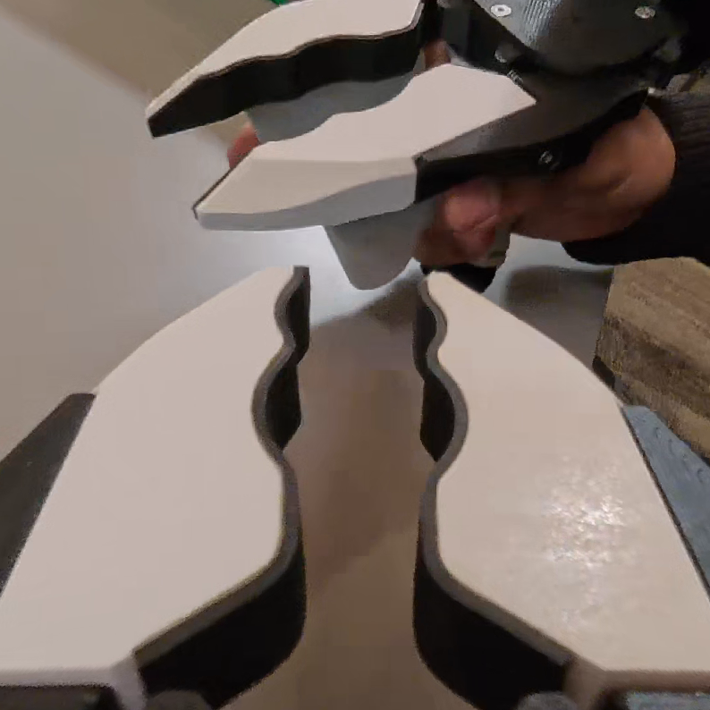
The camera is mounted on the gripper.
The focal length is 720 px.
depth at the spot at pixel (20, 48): 0.320 meters
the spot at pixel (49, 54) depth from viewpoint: 0.325 meters
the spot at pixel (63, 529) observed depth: 0.078 meters
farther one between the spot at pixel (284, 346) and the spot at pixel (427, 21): the spot at pixel (427, 21)
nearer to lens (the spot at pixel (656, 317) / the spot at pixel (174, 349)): the spot at pixel (174, 349)
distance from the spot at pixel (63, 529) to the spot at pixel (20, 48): 0.311 meters
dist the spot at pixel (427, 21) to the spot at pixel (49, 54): 0.192 meters
